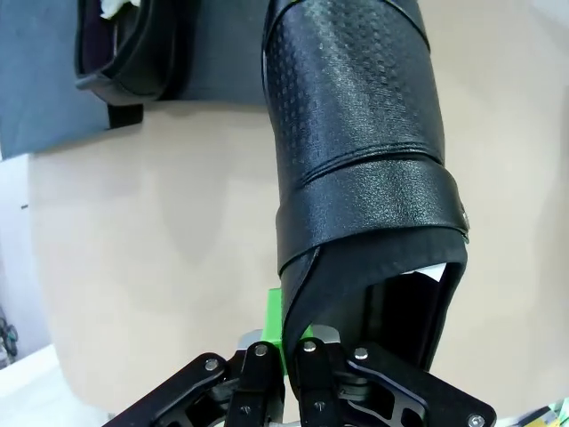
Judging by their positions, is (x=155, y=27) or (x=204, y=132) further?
(x=204, y=132)

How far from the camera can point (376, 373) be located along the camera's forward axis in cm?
8.7

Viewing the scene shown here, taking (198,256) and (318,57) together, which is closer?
(318,57)

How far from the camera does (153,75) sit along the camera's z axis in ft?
0.70

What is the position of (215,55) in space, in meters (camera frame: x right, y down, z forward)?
(-0.061, -0.140, 0.247)

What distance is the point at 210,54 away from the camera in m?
0.25

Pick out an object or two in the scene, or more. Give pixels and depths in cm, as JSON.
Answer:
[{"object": "stand", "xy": [49, 92], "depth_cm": 27.0}, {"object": "racked shoe", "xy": [133, 39], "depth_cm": 17.2}]

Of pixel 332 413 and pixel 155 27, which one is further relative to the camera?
pixel 155 27

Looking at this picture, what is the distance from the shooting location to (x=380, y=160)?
0.10 m

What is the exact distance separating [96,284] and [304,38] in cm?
38.5

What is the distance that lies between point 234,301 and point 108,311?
0.590ft

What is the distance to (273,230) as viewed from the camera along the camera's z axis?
0.32 meters

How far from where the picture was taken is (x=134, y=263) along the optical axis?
1.142 ft

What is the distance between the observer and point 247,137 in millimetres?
317

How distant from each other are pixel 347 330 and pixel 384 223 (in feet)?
0.24

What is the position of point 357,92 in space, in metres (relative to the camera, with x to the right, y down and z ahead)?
(0.025, -0.045, 0.105)

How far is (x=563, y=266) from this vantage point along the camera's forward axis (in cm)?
27.4

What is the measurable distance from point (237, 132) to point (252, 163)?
0.116 feet
